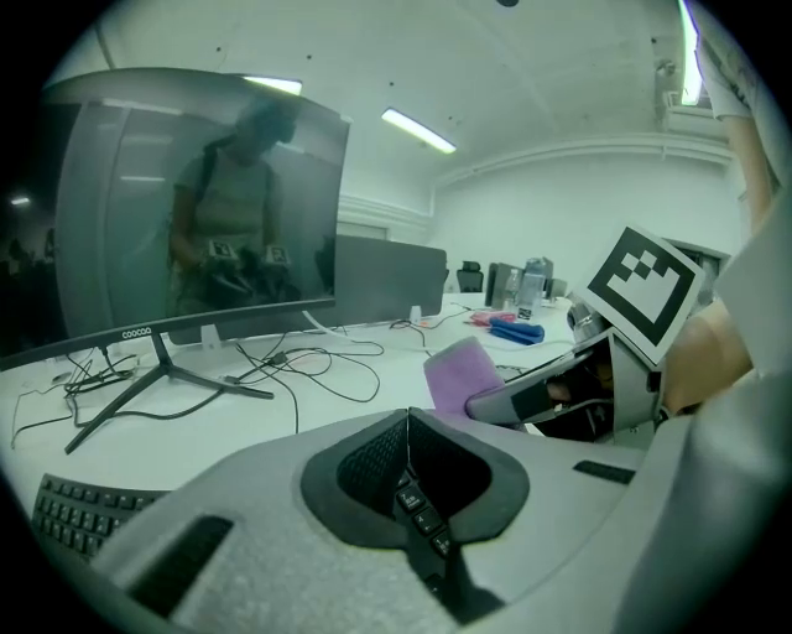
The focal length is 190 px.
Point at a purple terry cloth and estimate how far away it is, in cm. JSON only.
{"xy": [463, 370], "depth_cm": 16.4}
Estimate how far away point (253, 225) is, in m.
0.204
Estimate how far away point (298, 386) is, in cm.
24.9
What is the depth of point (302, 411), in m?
0.204
